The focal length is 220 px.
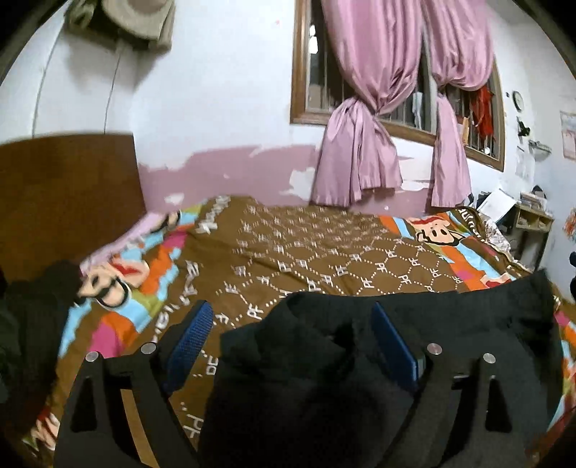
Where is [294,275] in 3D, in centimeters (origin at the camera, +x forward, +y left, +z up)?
(46.0, -1.1, -6.7)

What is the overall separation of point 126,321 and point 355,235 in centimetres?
72.5

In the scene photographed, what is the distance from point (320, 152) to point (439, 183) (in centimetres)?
75.2

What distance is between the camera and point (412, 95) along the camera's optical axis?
1015 mm

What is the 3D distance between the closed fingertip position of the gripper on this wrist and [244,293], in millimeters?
289

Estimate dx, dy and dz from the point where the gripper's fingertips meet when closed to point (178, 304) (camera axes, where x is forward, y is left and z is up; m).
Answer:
(0.307, 0.247, -0.102)

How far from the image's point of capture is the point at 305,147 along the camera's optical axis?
1.046m

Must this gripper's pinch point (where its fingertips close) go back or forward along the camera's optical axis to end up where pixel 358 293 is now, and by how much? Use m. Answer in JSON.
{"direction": "forward", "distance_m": 0.331}

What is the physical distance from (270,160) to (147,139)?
2.346 feet

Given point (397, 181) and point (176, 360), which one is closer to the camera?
point (176, 360)

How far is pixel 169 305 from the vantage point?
43.5 cm

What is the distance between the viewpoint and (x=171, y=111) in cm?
90.0

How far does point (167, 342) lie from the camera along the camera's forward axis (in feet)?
0.245

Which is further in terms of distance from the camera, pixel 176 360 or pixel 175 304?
pixel 175 304

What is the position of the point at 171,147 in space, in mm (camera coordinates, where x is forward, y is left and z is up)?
(979, 627, 510)

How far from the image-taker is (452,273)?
1.568 feet

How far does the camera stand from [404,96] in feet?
2.939

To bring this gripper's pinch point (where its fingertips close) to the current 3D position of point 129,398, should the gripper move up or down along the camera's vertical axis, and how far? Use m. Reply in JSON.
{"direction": "down", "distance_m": 0.196}

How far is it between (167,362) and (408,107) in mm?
1535

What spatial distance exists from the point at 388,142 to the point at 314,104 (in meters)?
0.444

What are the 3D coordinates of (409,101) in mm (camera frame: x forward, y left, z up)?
(1026, -756, 888)

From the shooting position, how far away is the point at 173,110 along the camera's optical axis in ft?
2.947

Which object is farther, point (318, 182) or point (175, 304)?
point (318, 182)

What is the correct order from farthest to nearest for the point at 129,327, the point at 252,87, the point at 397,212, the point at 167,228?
the point at 397,212, the point at 252,87, the point at 167,228, the point at 129,327

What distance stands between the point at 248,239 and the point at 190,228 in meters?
0.243

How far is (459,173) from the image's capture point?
1.029 meters

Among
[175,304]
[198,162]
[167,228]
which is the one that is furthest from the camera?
[198,162]
